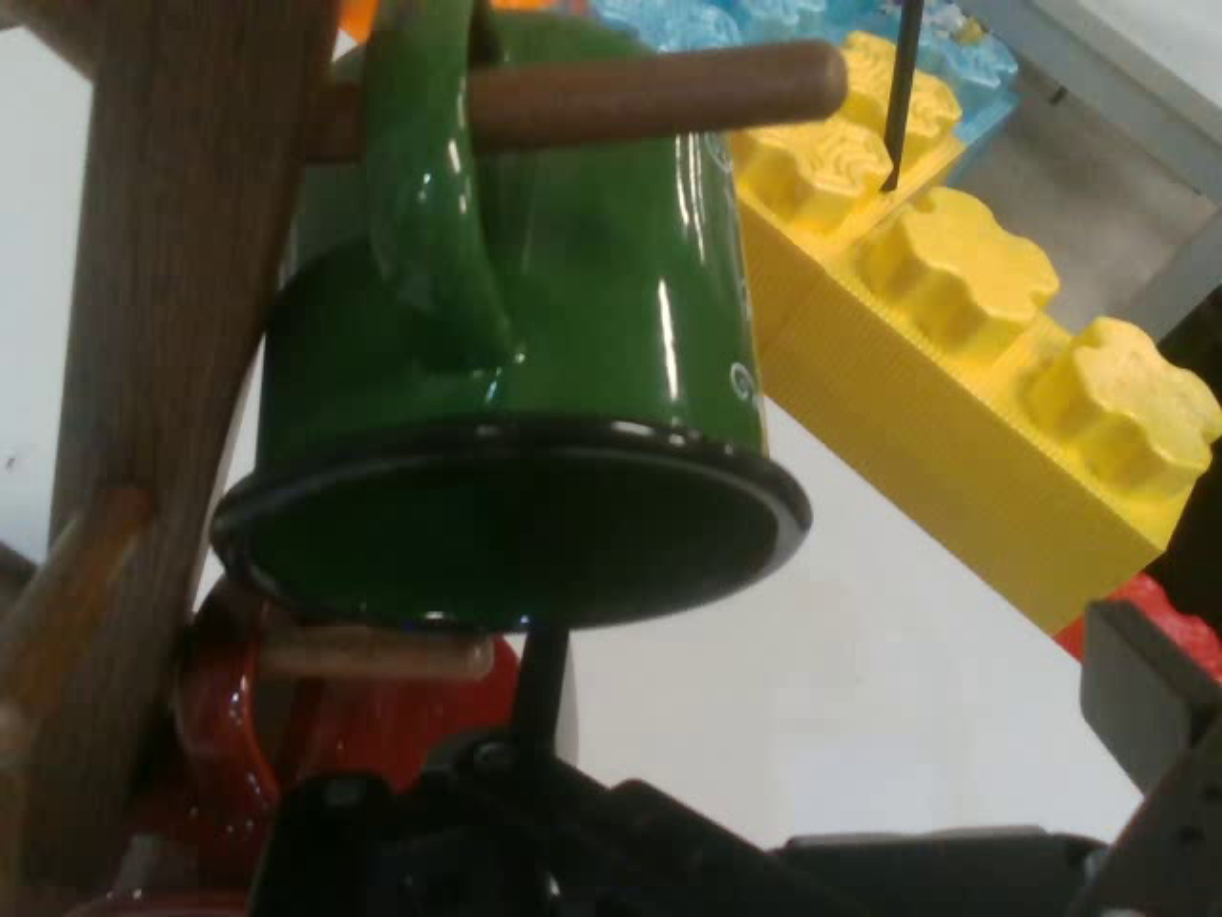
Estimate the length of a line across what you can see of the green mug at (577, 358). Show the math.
Physical size ≈ 7.0 cm
Edge pixels: (289, 281), (760, 407)
Apparent size = sqrt((760 - 289)^2 + (407 - 281)^2) = 488 px
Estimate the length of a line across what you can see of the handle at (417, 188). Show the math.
Physical size ≈ 1.3 cm
Edge pixels: (366, 194), (475, 182)
Apparent size = sqrt((475 - 366)^2 + (194 - 182)^2) = 110 px
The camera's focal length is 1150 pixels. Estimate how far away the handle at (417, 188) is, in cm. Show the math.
Distance from the camera = focal length * physical size / apparent size = 1150 * 1.3 / 110 = 13.6 cm
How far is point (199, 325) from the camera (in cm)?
15.0
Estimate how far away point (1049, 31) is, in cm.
115.7
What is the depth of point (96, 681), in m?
0.22
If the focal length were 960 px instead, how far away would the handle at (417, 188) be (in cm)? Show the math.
Distance from the camera = focal length * physical size / apparent size = 960 * 1.3 / 110 = 11.3 cm
